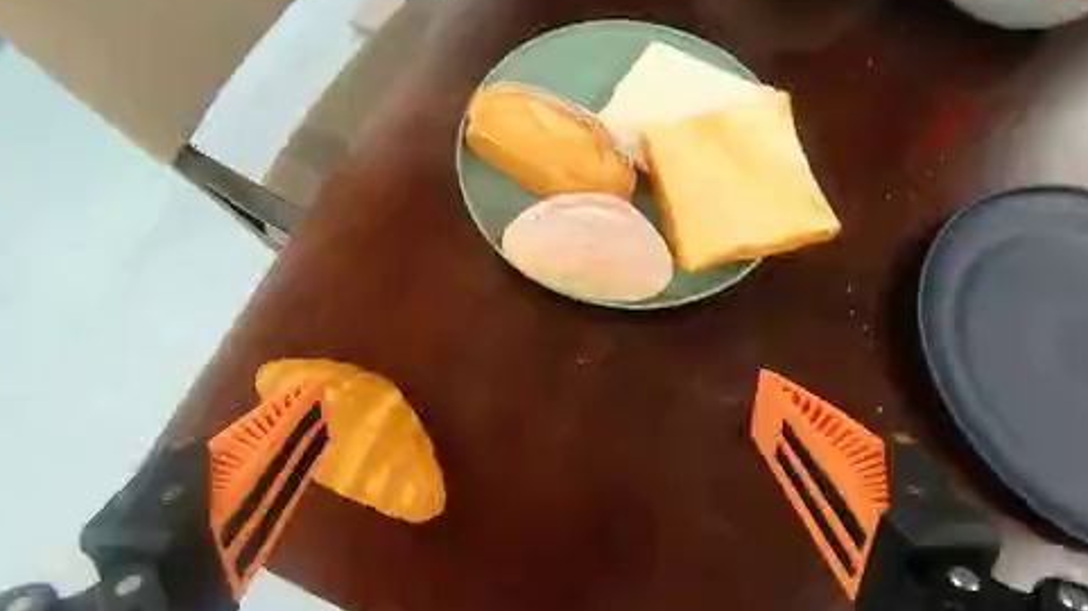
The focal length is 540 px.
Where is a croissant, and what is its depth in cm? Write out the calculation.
Pixel: (381, 465)
Opposite edges: (308, 360), (416, 522)
Size in pixels = √((416 - 308)² + (522 - 360)²) = 195 px
True size ≈ 12.0 cm
Distance = focal length × true size / size in pixels = 540 × 12.0 / 195 = 33.2 cm
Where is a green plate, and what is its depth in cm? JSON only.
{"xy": [573, 62], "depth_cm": 45.5}
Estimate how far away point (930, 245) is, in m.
0.40
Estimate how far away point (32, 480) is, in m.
1.05
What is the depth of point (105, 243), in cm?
124.6
